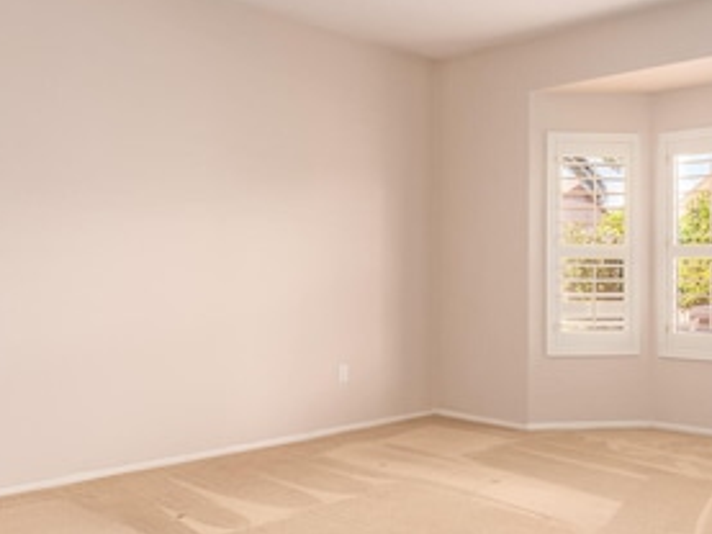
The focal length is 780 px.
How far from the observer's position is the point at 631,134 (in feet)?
17.8

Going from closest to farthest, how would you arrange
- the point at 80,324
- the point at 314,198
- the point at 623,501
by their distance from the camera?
the point at 623,501
the point at 80,324
the point at 314,198

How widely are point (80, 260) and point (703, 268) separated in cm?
386

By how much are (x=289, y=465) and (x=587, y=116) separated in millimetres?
3125

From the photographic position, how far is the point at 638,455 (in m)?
4.57

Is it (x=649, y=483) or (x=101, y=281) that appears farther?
(x=101, y=281)

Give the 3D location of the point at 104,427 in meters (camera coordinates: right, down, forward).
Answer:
(-1.33, 0.89, 4.77)

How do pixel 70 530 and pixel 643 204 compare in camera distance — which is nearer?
pixel 70 530

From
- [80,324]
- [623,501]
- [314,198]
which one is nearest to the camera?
[623,501]

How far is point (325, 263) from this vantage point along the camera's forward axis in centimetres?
571

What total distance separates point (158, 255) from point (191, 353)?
622 mm

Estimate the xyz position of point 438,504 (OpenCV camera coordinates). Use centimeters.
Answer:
(42, 117, 387)

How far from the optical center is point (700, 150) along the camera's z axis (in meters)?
5.11

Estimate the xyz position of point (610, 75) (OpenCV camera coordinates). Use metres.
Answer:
(1.70, -1.29, 5.03)

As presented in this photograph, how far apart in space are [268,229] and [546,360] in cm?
213

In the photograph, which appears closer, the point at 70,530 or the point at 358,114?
the point at 70,530

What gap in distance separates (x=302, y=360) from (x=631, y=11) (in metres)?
3.21

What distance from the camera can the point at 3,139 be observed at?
4457 mm

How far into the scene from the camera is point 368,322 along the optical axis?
5.94m

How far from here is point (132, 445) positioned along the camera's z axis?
192 inches

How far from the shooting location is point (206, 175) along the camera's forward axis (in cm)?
514

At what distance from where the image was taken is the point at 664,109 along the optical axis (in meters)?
5.34

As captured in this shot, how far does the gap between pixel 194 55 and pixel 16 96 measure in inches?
40.5
